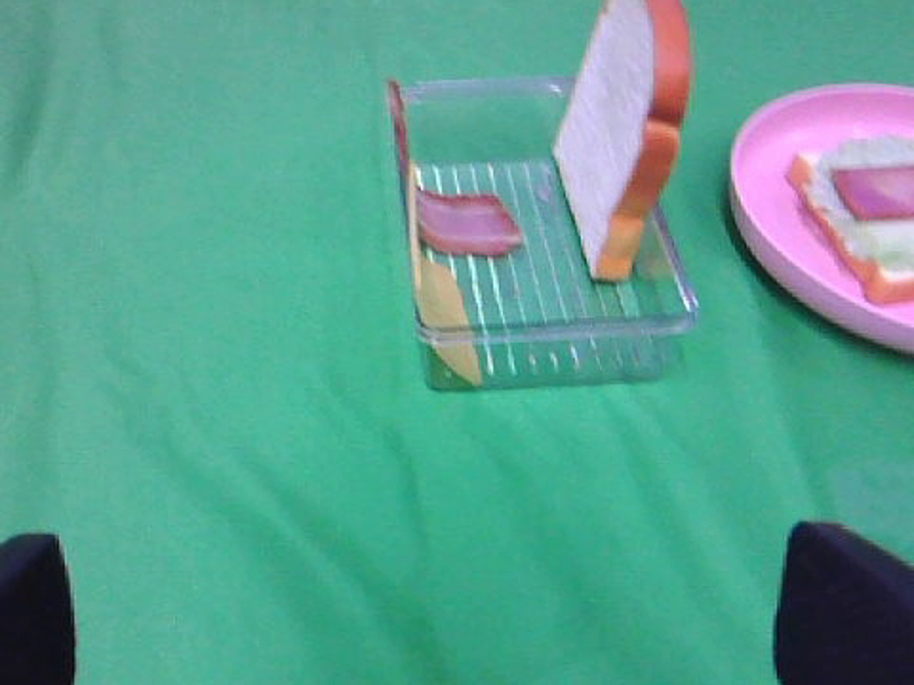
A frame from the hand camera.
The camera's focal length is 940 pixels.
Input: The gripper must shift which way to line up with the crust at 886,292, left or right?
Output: It's right for the crust at 886,292.
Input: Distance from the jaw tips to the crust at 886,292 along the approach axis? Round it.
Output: About 37 cm along the axis.
